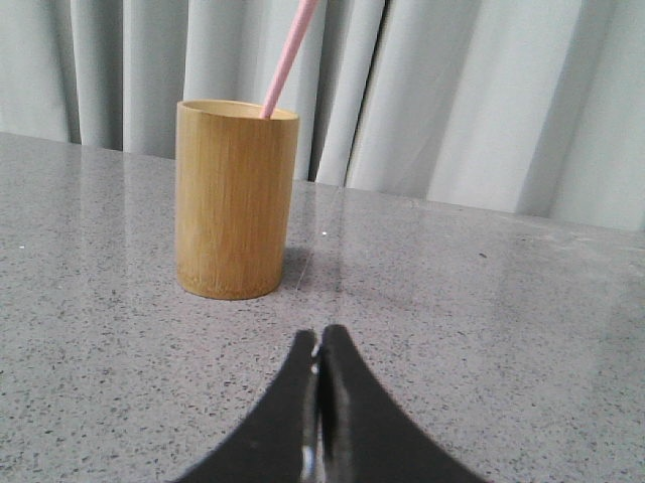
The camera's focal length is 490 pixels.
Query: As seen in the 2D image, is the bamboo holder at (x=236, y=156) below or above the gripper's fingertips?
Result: Above.
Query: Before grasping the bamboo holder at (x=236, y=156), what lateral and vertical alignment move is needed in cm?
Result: Left by 5.6 cm, up by 0.5 cm.
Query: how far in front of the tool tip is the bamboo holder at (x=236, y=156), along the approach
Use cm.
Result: 20.8 cm.
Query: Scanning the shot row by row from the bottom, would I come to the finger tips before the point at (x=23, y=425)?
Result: No.
